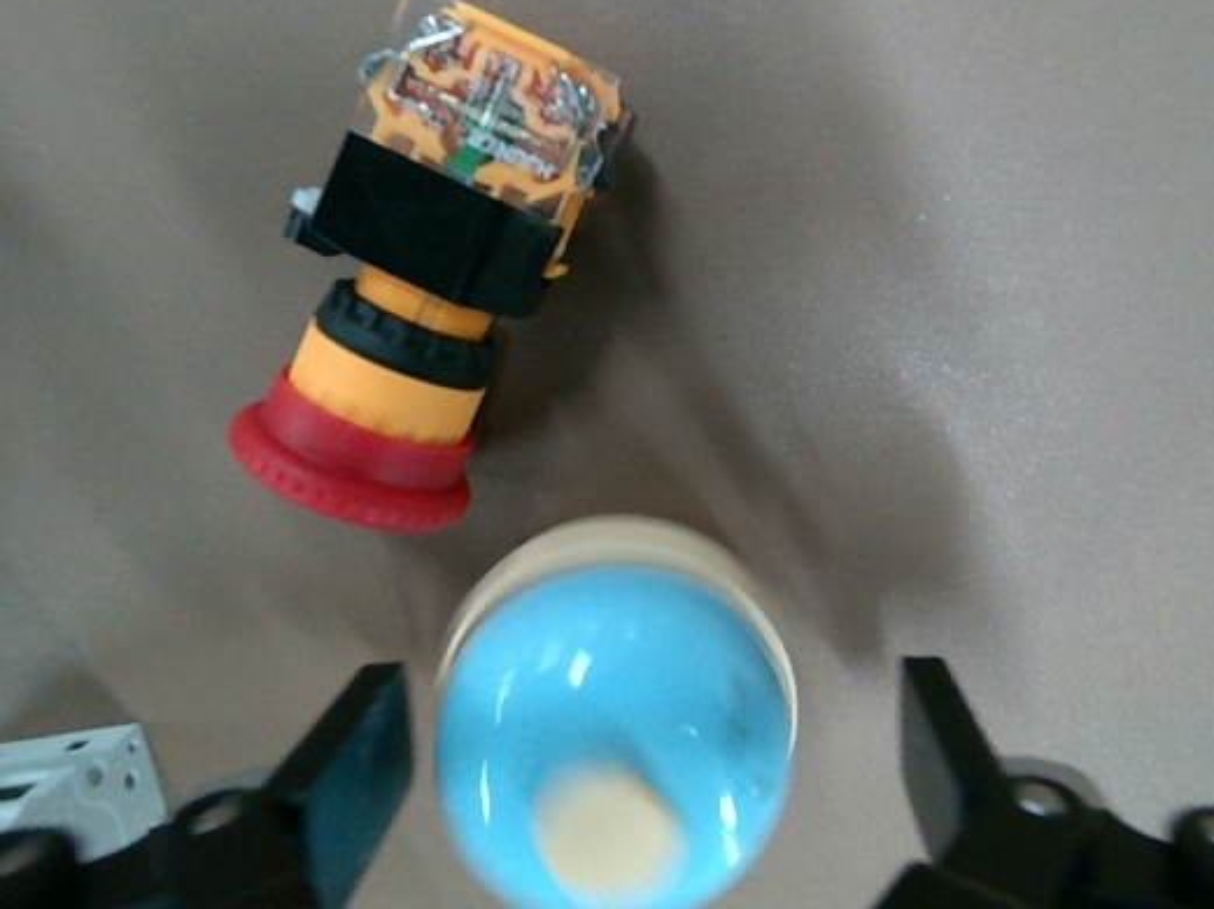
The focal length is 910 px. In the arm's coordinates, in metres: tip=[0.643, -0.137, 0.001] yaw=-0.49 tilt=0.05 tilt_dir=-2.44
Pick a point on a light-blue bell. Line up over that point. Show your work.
Light-blue bell: pixel (616, 723)
Going straight down, the gripper lands at: (654, 681)
Gap right in the image ≈ -0.003 m
Gap up in the image ≈ 0.011 m (measured in the arm's xy plane; from this camera angle, the point appears below the landing spot)
Image right, in the arm's axes = (cos(yaw), sin(yaw)) = (cos(-0.49), sin(-0.49)) = (0.882, -0.471)
Image up, in the arm's axes = (-sin(yaw), cos(yaw)) = (0.471, 0.882)
Move = gap right × image right + gap up × image up = -0.003 × (0.882, -0.471) + 0.011 × (0.471, 0.882) = (0.003, 0.011) m
Goal = tip + move = (0.643, -0.137) + (0.003, 0.011) = (0.646, -0.126) m
Distance to move = √(0.003² + 0.011²) = 0.011 m
Lined up before the move (within 0.02 m)? 0.011 < 0.02, so yes
